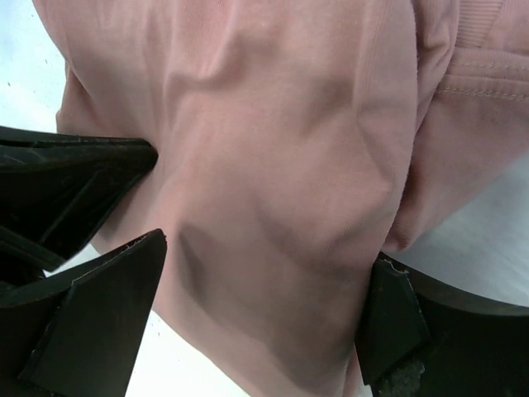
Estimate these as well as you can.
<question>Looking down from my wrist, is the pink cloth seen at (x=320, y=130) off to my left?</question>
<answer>No</answer>
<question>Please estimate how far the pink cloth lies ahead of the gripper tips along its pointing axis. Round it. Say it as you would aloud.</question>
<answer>One centimetre</answer>
